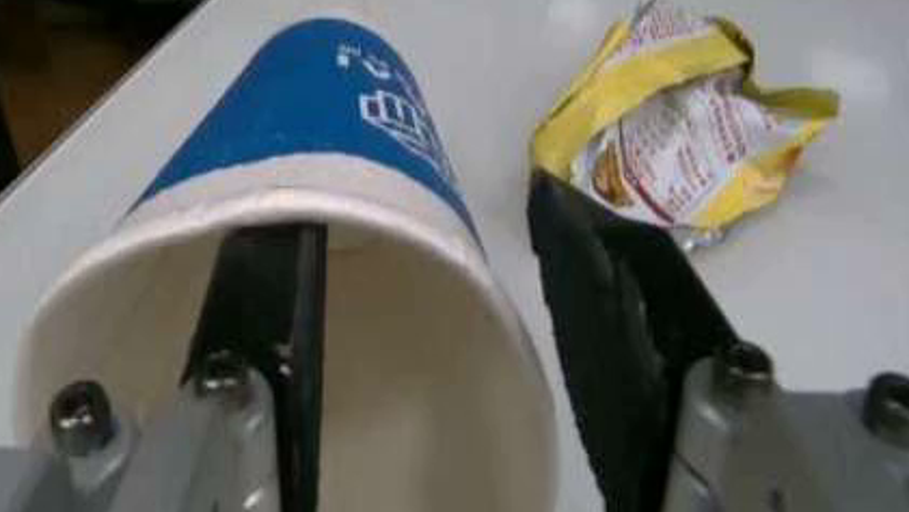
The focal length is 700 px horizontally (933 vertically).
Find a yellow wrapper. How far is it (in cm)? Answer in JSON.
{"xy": [661, 130], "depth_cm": 22.6}
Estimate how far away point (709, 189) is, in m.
0.225
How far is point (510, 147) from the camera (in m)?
0.259
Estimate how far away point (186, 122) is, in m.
0.276
